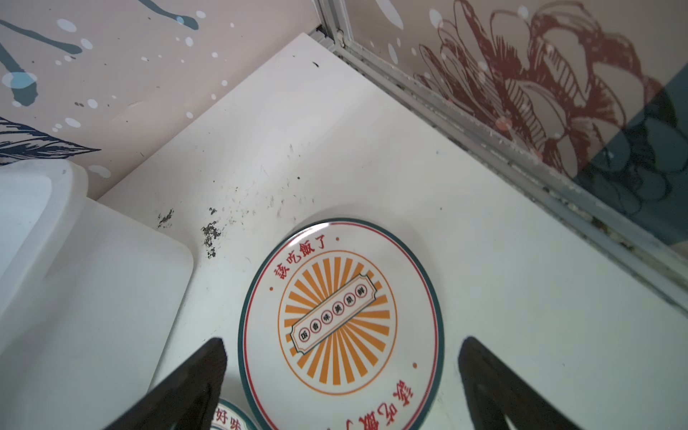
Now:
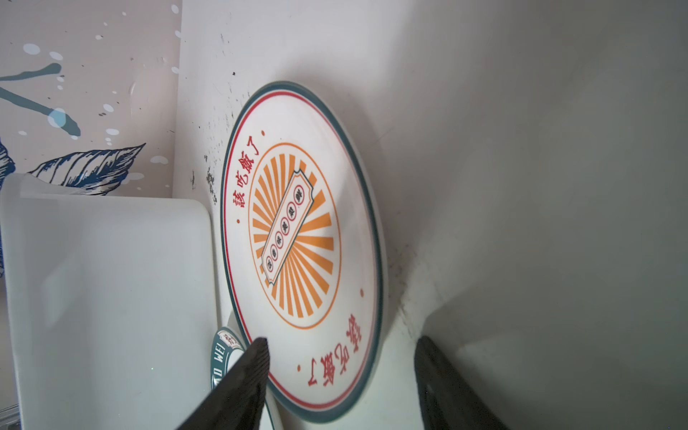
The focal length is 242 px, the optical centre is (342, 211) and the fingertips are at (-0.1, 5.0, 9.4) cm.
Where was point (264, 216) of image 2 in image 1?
[309, 294]
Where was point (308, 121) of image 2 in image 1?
[391, 254]
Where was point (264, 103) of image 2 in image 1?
[352, 226]
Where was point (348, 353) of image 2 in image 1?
[395, 408]
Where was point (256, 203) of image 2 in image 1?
[302, 281]
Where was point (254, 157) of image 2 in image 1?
[317, 248]
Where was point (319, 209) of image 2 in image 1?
[380, 306]
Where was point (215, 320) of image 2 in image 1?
[149, 384]
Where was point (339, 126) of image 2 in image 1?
[422, 267]
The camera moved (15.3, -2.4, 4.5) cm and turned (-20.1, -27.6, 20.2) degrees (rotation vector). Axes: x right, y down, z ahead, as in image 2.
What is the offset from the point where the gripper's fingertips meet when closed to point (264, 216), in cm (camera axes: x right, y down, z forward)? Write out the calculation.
In image 1: (309, 294)
Lens distortion: small
Corrected for the turn = (309, 294) rotated by (20.1, 27.6, -20.2) degrees = (443, 194)
Parallax in x = 443 - 264 = 179 px
Pixels from centre = 443 - 342 = 101 px
Depth = (focal length * move right - pixels from centre * move ahead) / parallax = (242 * 15.3 - 101 * 4.5) / 179 = (3702.6 - 454.5) / 179 = 3248.1 / 179 = 18.1 cm
Right of the camera = (x - centre x) * depth / focal length = (264 - 342) * 18.1 / 242 = -5.8 cm
Down from the camera = (y - centre y) * depth / focal length = (216 - 211) * 18.1 / 242 = 0.4 cm
Offset = (right, down, depth) - fingertips = (-5.8, 0.4, 18.1) - (-0.1, 5.0, 9.4) = (-5.7, -4.6, 8.7) cm
Would closing now pinch that exact spot? no
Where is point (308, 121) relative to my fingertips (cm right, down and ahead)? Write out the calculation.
In image 1: (391, 254)
Lens distortion: small
Corrected for the turn = (391, 254) rotated by (20.1, 27.6, -20.2) degrees = (538, 117)
Parallax in x = 538 - 308 = 230 px
Pixels from centre = 538 - 342 = 196 px
Depth = (focal length * move right - pixels from centre * move ahead) / parallax = (242 * 15.3 - 196 * 4.5) / 230 = (3702.6 - 882) / 230 = 2820.6 / 230 = 12.3 cm
Right of the camera ~ -1.7 cm
Down from the camera ~ -4.3 cm
Offset = (right, down, depth) - fingertips = (-1.7, -4.3, 12.3) - (-0.1, 5.0, 9.4) = (-1.6, -9.3, 2.9) cm
Would closing now pinch that exact spot? no
